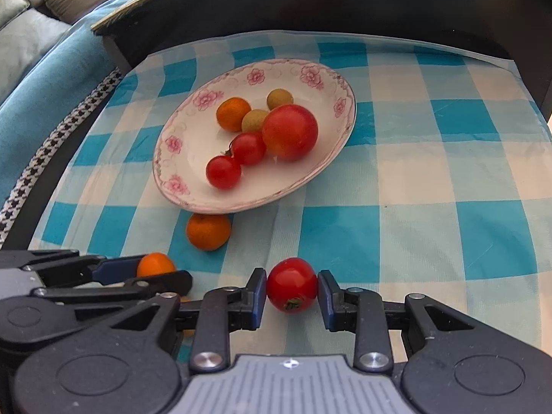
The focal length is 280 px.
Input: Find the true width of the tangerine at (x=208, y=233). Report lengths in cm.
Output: About 3 cm, judging by the image.
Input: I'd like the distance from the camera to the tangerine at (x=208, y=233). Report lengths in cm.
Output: It's roughly 20 cm from the lens.
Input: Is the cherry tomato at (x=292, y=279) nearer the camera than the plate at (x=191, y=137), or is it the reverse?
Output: The cherry tomato is closest.
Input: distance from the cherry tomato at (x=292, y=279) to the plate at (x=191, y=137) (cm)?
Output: My estimate is 20 cm.
